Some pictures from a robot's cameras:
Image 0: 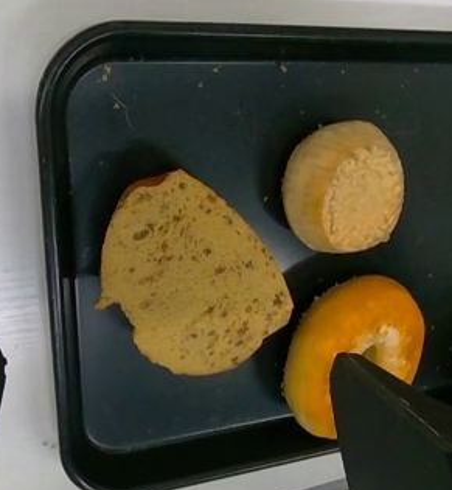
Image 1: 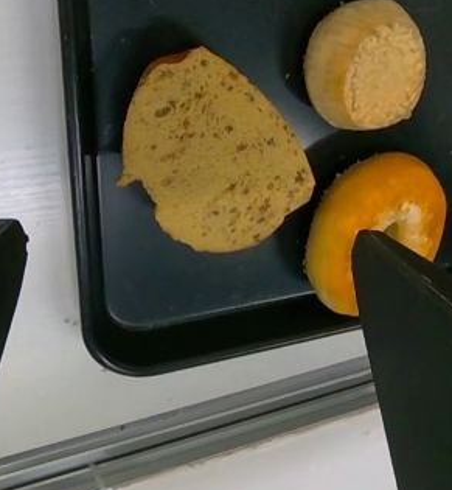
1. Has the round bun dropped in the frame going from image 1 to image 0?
yes
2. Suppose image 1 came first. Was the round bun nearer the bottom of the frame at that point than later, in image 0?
no
